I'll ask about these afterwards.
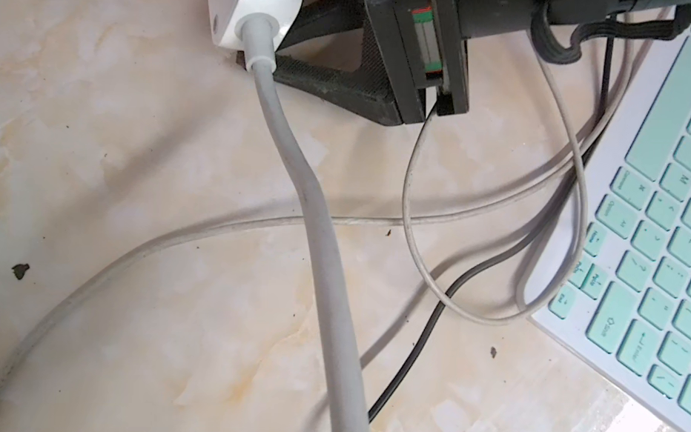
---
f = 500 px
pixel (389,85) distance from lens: 19.8 cm
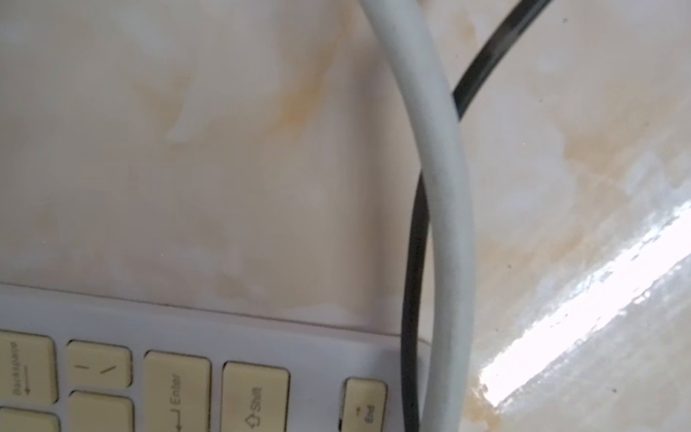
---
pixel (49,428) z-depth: 11.0 cm
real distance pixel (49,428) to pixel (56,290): 3.0 cm
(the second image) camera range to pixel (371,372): 10.6 cm
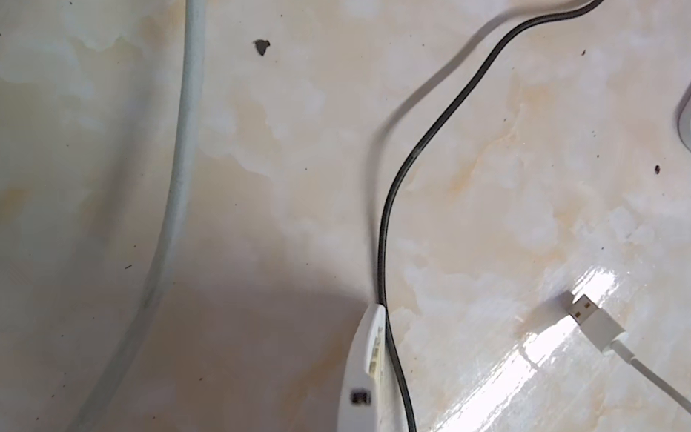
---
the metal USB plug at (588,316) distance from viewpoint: 24.4 cm
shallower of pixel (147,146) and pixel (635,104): pixel (147,146)
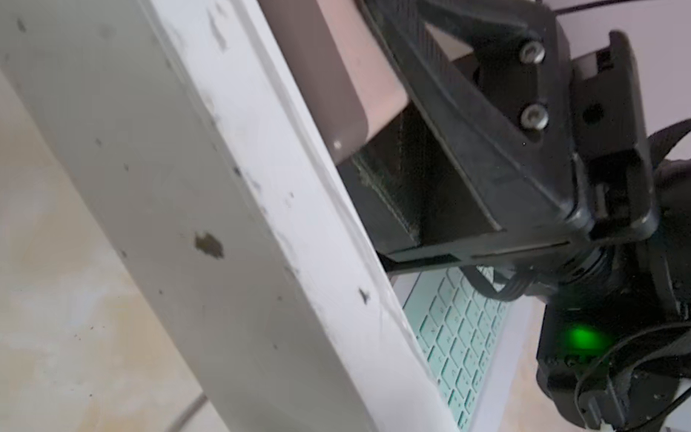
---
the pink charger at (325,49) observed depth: 11.2 cm
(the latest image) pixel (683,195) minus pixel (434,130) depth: 6.3 cm
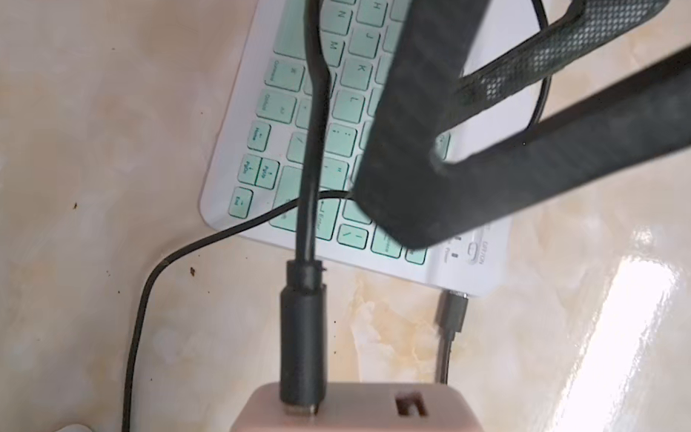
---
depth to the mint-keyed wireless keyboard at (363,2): 26.8 cm
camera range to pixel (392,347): 23.3 cm
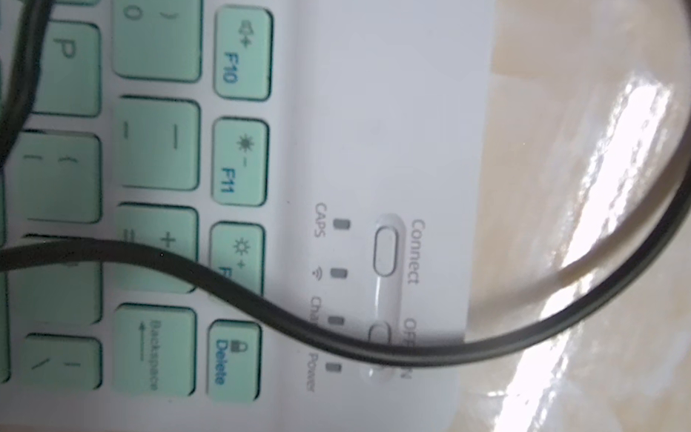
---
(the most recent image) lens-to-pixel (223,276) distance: 8.5 cm
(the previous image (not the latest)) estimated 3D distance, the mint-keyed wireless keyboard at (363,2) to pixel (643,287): 19.3 cm
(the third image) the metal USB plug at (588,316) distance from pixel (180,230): 19.5 cm
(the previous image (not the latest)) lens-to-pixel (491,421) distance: 22.5 cm
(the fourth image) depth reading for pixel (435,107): 13.3 cm
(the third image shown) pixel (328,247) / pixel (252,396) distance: 6.5 cm
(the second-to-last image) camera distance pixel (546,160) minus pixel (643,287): -16.2 cm
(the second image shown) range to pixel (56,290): 10.7 cm
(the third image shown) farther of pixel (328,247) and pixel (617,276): pixel (617,276)
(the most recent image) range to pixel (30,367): 9.1 cm
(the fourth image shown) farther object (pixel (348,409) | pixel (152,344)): pixel (152,344)
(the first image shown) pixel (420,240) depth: 23.2 cm
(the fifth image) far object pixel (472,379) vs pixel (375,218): pixel (472,379)
